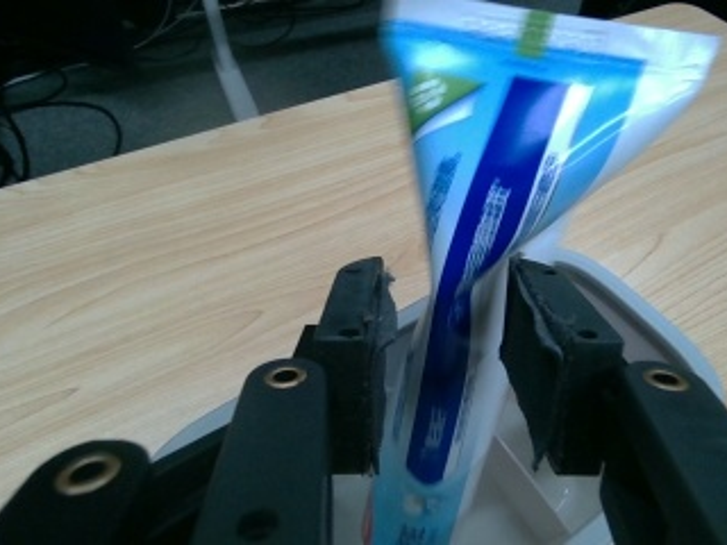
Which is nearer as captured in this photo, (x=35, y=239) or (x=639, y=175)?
(x=35, y=239)

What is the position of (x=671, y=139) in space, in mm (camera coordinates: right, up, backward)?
(238, 103, -363)

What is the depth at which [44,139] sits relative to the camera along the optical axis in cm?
139.0

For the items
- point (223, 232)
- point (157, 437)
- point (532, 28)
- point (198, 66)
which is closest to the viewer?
point (532, 28)

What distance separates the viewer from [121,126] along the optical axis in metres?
1.415

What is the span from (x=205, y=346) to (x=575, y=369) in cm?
23.1

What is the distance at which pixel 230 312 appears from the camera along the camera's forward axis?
283 millimetres

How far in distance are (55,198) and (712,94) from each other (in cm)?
51.5

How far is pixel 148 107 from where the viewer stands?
1466 mm

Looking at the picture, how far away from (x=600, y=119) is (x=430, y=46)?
0.111 feet

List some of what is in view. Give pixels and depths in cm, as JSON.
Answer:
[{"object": "blue-and-white toothpaste tube", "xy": [507, 194], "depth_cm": 9.0}]

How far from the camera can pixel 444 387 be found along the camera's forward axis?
103 mm

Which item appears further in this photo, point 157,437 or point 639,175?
point 639,175

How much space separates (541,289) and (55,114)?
1.696 m

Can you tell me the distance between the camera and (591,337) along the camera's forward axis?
74mm

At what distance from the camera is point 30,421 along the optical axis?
9.80 inches

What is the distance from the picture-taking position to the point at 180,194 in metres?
0.340

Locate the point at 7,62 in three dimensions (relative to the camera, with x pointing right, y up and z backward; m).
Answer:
(-1.062, 0.631, -1.549)
